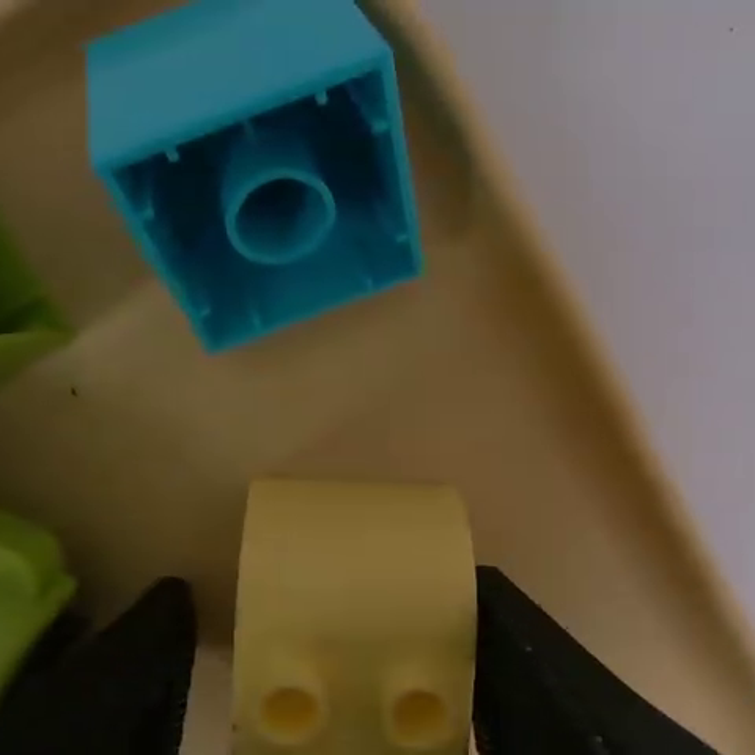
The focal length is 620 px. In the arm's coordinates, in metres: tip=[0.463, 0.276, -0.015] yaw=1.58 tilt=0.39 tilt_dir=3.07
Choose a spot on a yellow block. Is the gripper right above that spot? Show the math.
Yellow block: pixel (356, 604)
Spot straight below the gripper: (331, 606)
Error right in the picture ≈ 0.003 m
Error up in the picture ≈ 0.006 m
Picture right, in the arm's axes = (cos(yaw), sin(yaw)) = (cos(1.58), sin(1.58)) = (-0.009, 1.000)
Picture up, in the arm's axes = (-sin(yaw), cos(yaw)) = (-1.000, -0.009)
Move = error right × picture right + error up × picture up = 0.003 × (-0.009, 1.000) + 0.006 × (-1.000, -0.009) = (-0.006, 0.003) m
New position = tip + move = (0.463, 0.276) + (-0.006, 0.003) = (0.457, 0.279) m
Length of the move = √((-0.006)² + 0.003²) = 0.007 m
Lined up (within 0.02 m)? 0.007 < 0.02, so yes
